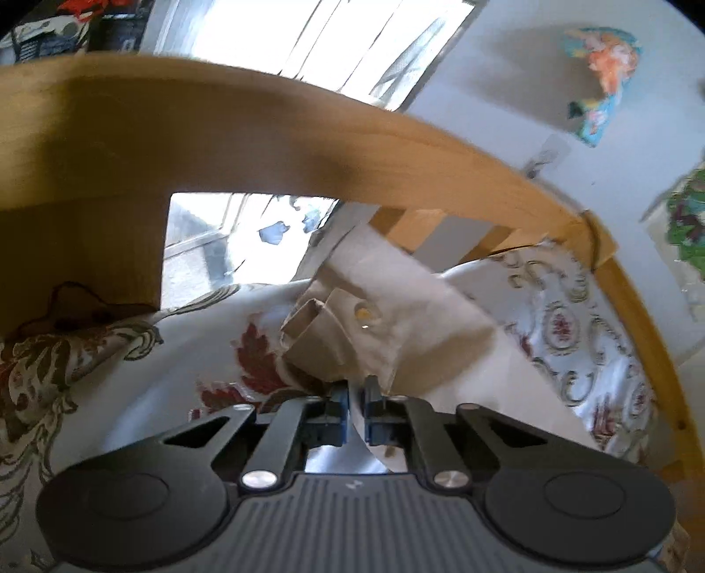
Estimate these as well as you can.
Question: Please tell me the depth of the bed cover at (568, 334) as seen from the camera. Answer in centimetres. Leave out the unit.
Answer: 32.4

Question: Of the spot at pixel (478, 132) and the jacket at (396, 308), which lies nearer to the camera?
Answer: jacket at (396, 308)

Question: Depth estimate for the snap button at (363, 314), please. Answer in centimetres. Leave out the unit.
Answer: 18.9

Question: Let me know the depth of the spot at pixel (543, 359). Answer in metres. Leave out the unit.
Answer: 0.292

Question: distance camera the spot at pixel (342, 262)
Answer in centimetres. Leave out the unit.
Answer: 19.3

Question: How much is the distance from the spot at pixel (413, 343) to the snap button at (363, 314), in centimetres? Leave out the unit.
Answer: 3.9

